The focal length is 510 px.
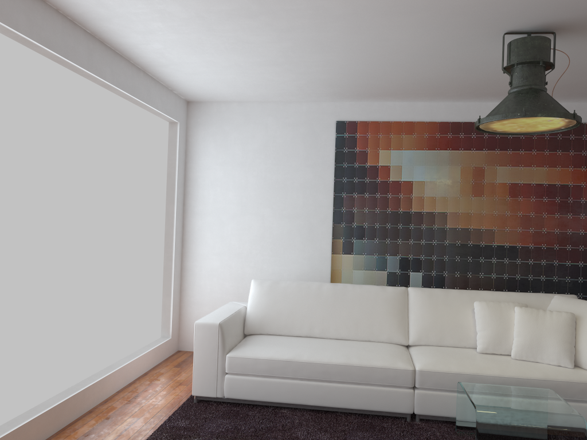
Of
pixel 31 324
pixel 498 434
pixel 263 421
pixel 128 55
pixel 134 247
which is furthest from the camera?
pixel 134 247

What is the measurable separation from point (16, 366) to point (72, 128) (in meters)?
2.83

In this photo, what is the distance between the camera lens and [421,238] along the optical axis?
4782 mm

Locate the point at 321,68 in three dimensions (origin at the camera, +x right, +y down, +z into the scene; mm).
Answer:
(216, -1155, 3873)

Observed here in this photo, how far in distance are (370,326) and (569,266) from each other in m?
2.04

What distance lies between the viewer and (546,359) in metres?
3.48

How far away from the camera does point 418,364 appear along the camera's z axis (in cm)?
346

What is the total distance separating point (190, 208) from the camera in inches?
201

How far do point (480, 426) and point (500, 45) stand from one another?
2.31m

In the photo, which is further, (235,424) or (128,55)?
(128,55)

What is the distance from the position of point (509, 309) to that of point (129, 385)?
2.96 m

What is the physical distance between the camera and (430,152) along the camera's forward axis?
478cm

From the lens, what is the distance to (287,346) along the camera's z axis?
3734 mm

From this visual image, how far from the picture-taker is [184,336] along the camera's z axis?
16.7ft

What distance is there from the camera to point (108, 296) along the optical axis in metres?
6.22

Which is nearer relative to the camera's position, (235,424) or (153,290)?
(235,424)

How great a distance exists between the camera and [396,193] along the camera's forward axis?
4818 millimetres

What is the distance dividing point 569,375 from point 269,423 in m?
1.97

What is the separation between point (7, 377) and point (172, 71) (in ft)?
12.8

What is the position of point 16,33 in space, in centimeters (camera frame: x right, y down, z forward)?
(-144, -97, 265)

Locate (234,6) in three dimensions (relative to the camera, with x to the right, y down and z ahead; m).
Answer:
(-0.33, -1.18, 2.80)

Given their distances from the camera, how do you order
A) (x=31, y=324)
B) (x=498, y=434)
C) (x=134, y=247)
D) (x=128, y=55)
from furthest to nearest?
(x=134, y=247) > (x=31, y=324) > (x=128, y=55) > (x=498, y=434)

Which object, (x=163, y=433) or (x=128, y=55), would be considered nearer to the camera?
(x=163, y=433)
